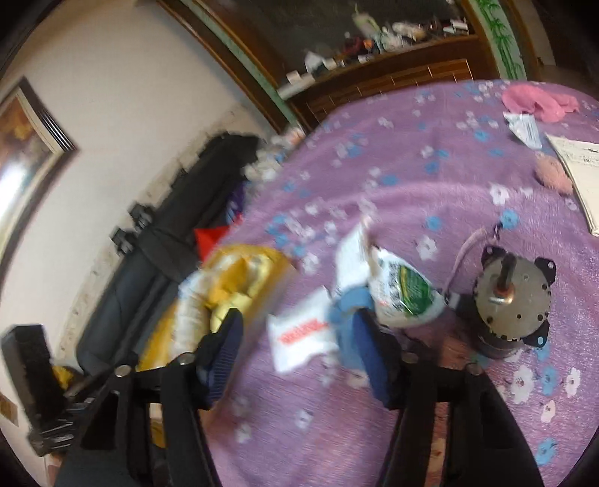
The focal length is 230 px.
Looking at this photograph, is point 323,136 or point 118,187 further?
point 118,187

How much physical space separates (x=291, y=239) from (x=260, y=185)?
0.810m

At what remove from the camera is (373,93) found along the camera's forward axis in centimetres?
91.7

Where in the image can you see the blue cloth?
(348,311)

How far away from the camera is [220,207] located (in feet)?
4.121

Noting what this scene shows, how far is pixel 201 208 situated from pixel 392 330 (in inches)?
49.32

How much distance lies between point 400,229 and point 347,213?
75 millimetres

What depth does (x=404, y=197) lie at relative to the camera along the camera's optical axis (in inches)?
9.44

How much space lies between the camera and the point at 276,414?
183mm

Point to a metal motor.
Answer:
(513, 296)

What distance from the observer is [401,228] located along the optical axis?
9.45 inches

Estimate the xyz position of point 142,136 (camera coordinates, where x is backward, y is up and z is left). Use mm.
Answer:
(-1099, 754, 1016)

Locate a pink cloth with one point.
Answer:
[539, 101]

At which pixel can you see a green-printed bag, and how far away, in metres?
[404, 296], 0.171 metres

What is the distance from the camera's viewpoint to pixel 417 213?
0.235 metres

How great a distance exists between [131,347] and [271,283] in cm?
115.8

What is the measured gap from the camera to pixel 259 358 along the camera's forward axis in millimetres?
241

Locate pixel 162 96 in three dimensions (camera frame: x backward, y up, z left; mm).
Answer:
(-1121, 1092, 952)

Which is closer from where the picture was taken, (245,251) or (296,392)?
(296,392)

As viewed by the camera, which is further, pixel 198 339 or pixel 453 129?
pixel 453 129

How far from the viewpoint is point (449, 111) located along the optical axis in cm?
31.3
